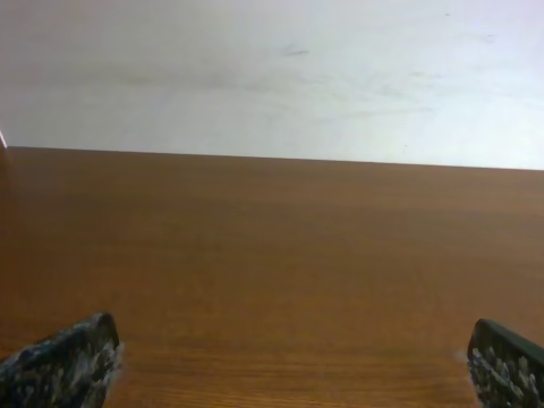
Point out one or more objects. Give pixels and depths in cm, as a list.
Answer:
- white wall [312, 79]: 56.3 cm

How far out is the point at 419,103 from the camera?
0.556m

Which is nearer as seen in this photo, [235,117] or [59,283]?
[59,283]

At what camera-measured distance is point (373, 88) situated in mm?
556

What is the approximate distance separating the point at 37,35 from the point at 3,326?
0.469 metres

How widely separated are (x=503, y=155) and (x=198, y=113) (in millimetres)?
507

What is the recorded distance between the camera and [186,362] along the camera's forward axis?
0.290 metres

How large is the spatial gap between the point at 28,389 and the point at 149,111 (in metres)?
0.612

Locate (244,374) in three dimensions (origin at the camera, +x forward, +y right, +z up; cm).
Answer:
(27.8, -2.1, -12.8)

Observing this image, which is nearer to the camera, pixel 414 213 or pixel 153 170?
pixel 414 213

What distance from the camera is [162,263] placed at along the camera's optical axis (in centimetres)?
39.6

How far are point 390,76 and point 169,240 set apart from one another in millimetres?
394

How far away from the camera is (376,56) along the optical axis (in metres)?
0.533

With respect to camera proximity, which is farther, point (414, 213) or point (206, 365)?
point (414, 213)

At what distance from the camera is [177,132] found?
2.093 feet

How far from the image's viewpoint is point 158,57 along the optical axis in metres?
0.581

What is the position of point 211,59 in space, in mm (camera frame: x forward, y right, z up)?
(571, -92, 221)

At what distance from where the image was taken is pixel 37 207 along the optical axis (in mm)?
501
